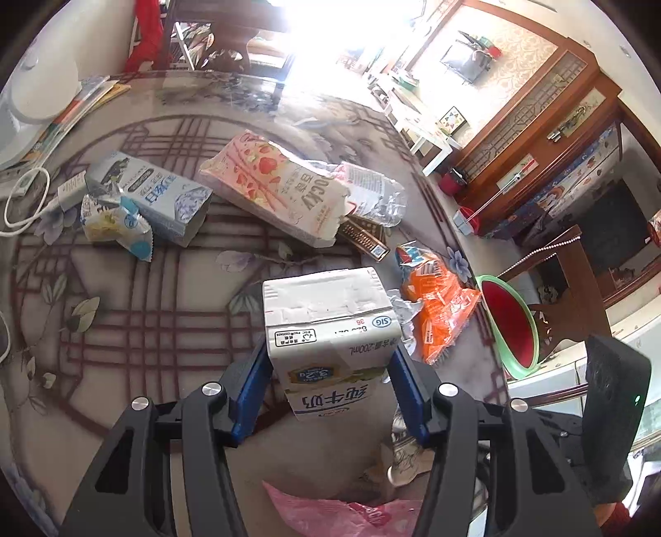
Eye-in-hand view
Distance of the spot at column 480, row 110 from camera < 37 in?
no
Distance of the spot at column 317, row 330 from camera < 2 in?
no
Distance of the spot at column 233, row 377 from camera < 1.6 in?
no
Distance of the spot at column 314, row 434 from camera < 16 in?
yes
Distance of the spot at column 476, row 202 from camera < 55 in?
no
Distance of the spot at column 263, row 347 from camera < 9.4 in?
yes
